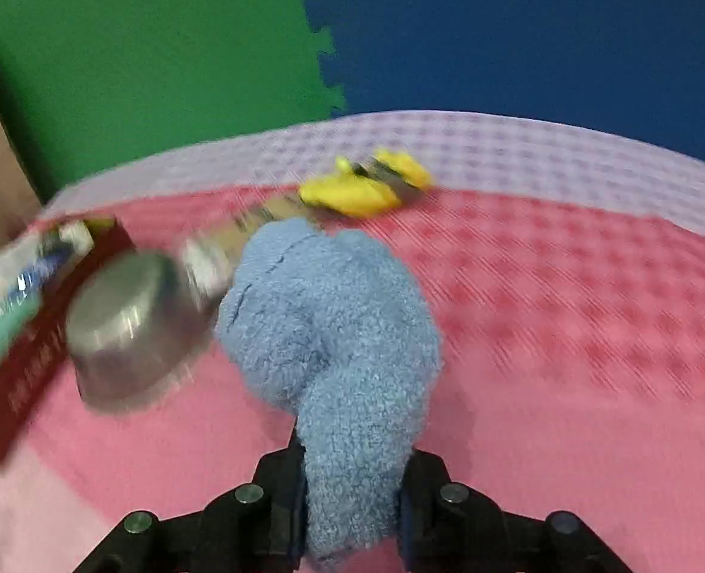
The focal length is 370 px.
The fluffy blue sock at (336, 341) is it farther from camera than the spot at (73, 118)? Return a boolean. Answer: false
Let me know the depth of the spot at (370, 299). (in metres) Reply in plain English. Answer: The spot at (370, 299) is at a depth of 0.107 meters.
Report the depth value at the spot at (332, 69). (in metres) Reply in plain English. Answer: As far as I can tell, the spot at (332, 69) is 0.434 meters from the camera.
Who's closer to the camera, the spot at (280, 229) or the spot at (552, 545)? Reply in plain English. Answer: Of the spot at (280, 229) and the spot at (552, 545), the lower depth value goes to the spot at (552, 545).
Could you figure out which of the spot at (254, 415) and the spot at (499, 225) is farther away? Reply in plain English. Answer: In this photo, of the spot at (254, 415) and the spot at (499, 225), the more distant one is the spot at (499, 225).
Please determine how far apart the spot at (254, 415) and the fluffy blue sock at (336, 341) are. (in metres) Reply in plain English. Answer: A straight line from the spot at (254, 415) to the fluffy blue sock at (336, 341) would be 0.106 meters long.
